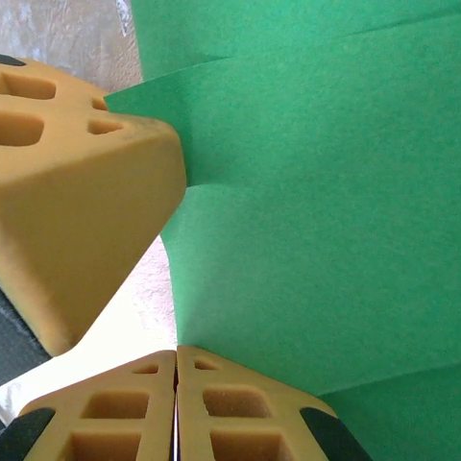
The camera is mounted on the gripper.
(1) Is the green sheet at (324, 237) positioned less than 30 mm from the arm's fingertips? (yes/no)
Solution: No.
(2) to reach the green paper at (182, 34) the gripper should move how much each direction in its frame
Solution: Right: 1 mm, up: 73 mm, forward: 4 mm.
